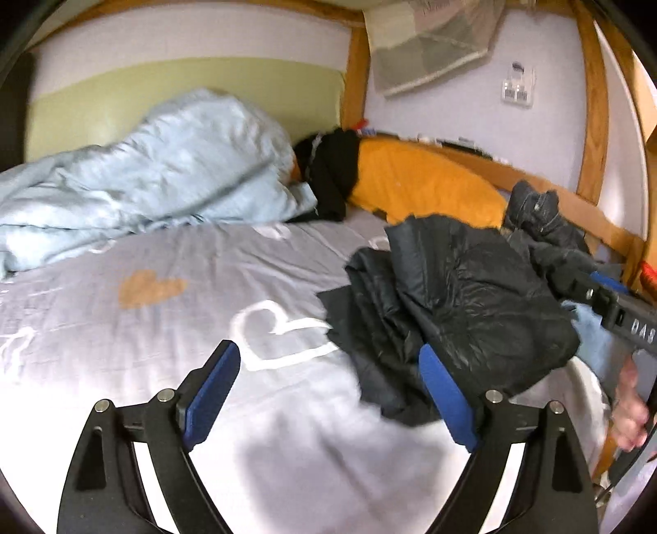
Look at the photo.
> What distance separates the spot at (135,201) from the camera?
42.2 centimeters
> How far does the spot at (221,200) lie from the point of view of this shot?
55.3 centimeters
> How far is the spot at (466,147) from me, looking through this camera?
59.2 centimeters
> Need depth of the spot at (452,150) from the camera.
62.2 centimeters
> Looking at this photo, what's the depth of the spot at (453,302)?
19.0 centimeters
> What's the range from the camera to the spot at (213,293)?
35.0 centimeters
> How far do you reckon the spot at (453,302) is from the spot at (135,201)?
60.3 centimeters
